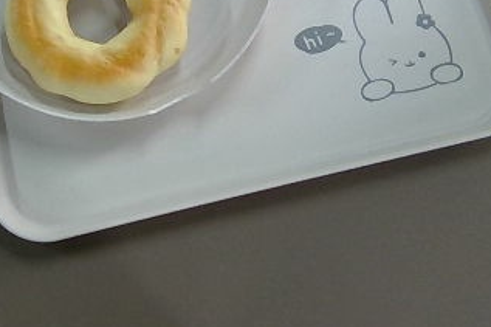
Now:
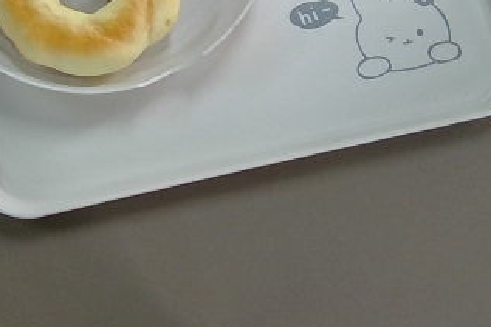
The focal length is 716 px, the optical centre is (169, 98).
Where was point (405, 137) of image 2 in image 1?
[409, 157]
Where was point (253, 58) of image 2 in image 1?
[260, 82]
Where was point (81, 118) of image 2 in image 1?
[95, 144]
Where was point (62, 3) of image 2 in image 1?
[76, 34]
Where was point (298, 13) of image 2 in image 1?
[303, 38]
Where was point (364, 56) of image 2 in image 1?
[368, 79]
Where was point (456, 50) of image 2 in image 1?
[457, 71]
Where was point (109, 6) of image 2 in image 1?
[120, 37]
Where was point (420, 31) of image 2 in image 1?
[422, 53]
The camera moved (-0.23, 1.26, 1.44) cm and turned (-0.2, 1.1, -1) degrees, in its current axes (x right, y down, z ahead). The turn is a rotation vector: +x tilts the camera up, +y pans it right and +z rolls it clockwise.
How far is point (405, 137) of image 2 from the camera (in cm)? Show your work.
In image 1: (409, 157)
Lens distortion: small
Corrected for the turn = (409, 157) rotated by (0.2, -1.1, 1) degrees = (393, 158)
Parallax in y = 158 − 137 = 21 px
Pixels from centre = 158 − 98 = 60 px
Depth = (focal length × move down − pixels from centre × move ahead) ÷ parallax = (716 × 1.26 − 60 × 1.44) ÷ 21 = (902.16 − 86.4) ÷ 21 = 815.76 ÷ 21 = 38.8 cm
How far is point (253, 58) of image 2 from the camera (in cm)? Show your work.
In image 1: (260, 82)
Lens distortion: small
Corrected for the turn = (260, 82) rotated by (0.2, -1.1, 1) degrees = (246, 81)
Parallax in y = 81 − 58 = 23 px
Pixels from centre = 81 − 98 = -17 px
Depth = (focal length × move down − pixels from centre × move ahead) ÷ parallax = (716 × 1.26 − (-17) × 1.44) ÷ 23 = (902.16 − (-24.48)) ÷ 23 = 926.64 ÷ 23 = 40.3 cm
